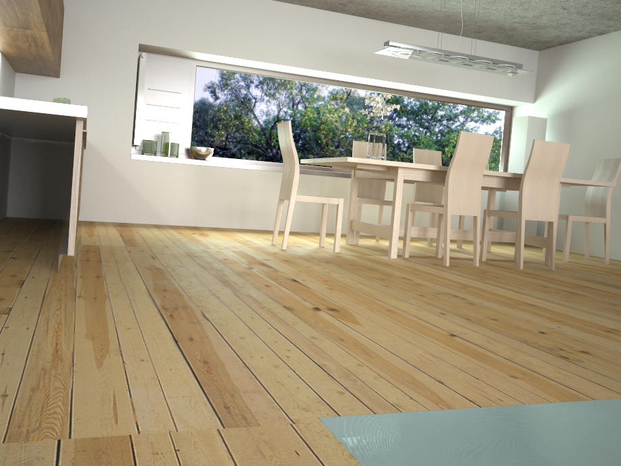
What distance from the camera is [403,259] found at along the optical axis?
186 inches

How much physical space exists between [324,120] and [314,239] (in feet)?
6.05

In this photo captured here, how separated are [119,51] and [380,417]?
5.28 m

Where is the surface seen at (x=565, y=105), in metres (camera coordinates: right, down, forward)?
(3.02, -1.52, 7.06)

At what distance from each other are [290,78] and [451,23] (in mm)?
1899

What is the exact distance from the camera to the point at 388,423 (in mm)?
1370

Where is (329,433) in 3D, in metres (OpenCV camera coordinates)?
(0.04, 0.43, 1.29)

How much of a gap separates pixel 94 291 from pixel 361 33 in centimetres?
503

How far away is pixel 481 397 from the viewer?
1606 millimetres

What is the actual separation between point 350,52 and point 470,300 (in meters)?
4.24

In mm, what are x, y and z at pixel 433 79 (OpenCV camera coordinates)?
(1455, -1815, 7015)

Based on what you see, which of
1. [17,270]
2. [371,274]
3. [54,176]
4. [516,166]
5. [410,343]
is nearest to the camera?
[410,343]

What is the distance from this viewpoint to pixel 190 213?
20.2 ft

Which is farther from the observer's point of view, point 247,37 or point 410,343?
point 247,37

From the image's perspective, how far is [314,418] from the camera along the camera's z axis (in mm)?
1366

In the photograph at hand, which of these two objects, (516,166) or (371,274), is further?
(516,166)

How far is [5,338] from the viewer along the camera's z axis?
5.80ft

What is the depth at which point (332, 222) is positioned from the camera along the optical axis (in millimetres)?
6740

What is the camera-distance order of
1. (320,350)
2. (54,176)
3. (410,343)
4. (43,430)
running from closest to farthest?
1. (43,430)
2. (320,350)
3. (410,343)
4. (54,176)

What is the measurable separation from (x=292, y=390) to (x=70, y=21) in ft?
17.1

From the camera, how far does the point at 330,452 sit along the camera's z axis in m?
1.20

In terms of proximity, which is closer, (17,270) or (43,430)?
(43,430)

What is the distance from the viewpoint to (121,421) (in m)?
1.26
